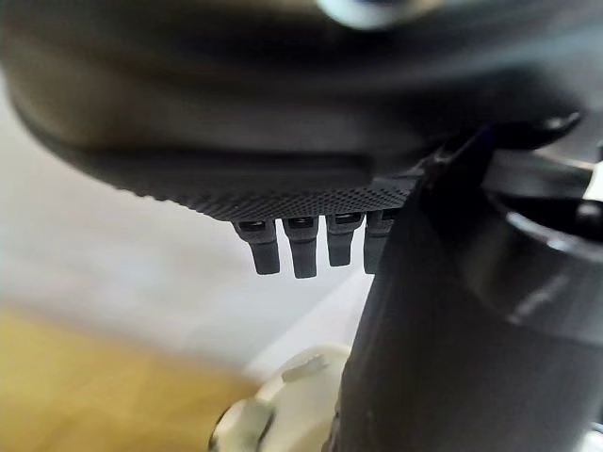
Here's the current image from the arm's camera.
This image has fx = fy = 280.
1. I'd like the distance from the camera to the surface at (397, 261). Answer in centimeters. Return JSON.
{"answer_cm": 6.5}
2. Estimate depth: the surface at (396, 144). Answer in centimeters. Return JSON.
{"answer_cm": 6.1}
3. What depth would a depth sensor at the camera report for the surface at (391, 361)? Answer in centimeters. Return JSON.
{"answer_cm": 6.8}
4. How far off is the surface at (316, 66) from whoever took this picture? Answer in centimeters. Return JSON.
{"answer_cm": 4.8}
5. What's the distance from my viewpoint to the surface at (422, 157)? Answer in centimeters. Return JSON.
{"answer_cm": 6.3}
